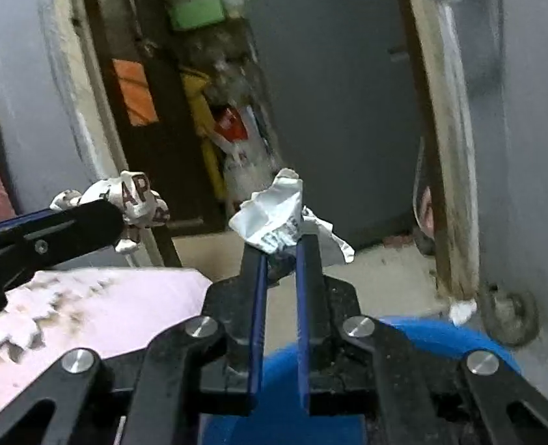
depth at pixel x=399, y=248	126.3 centimeters
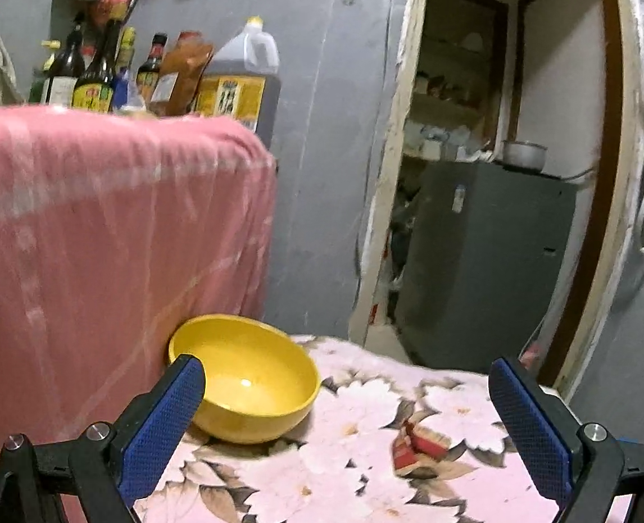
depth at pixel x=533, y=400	7.5 centimeters
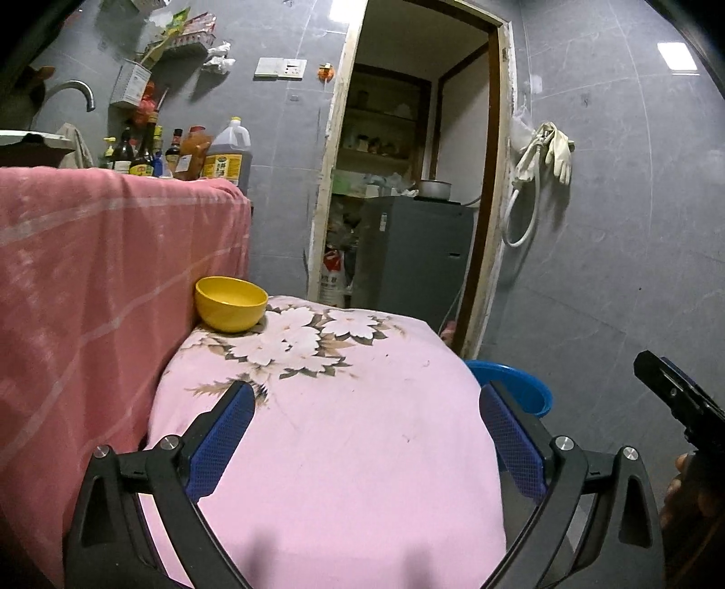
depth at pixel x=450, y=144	170.4 centimeters
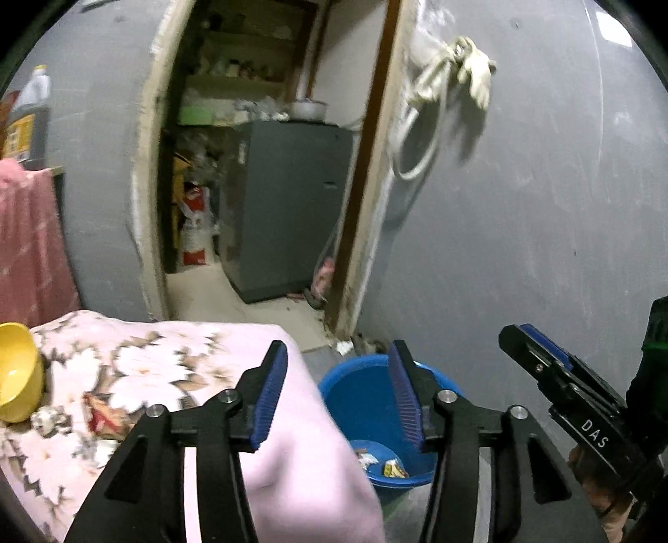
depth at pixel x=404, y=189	85.8 centimeters
